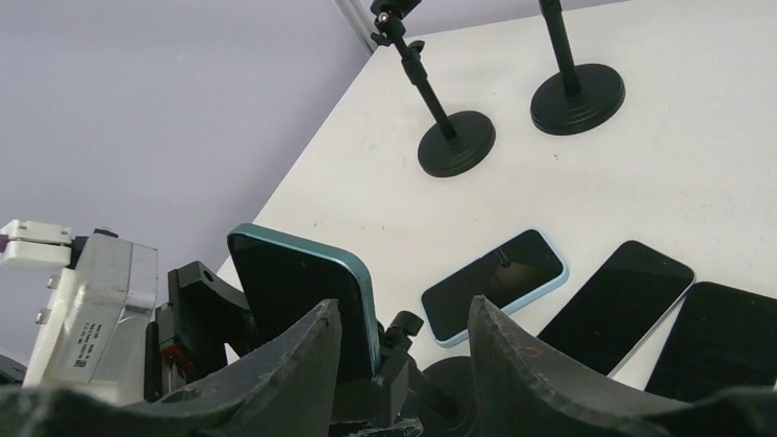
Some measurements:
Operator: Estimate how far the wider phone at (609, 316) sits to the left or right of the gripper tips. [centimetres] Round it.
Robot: right: 18 centimetres
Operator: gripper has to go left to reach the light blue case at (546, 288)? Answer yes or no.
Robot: no
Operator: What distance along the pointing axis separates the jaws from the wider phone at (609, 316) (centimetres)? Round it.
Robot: 13 centimetres
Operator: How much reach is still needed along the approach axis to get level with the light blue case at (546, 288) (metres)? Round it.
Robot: 0.17 metres
